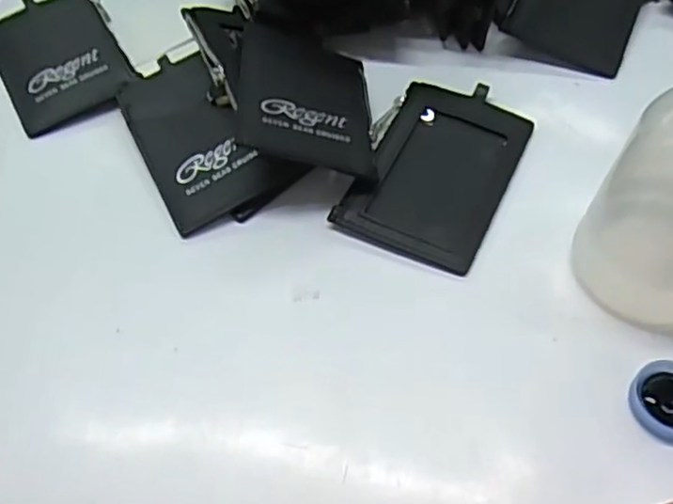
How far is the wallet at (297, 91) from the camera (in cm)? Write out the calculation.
Edges: (248, 22), (375, 176)
True size: about 10.9 cm
Size in pixels = sqrt((375 - 248)^2 + (176 - 22)^2) = 200 px
Focal length: about 650 px
Depth = focal length * true size / size in pixels = 650 * 10.9 / 200 = 35.4 cm
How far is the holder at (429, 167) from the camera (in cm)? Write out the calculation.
Edges: (481, 83), (400, 255)
True size: about 10.0 cm
Size in pixels = sqrt((481 - 400)^2 + (255 - 83)^2) = 190 px
Depth = focal length * true size / size in pixels = 650 * 10.0 / 190 = 34.2 cm
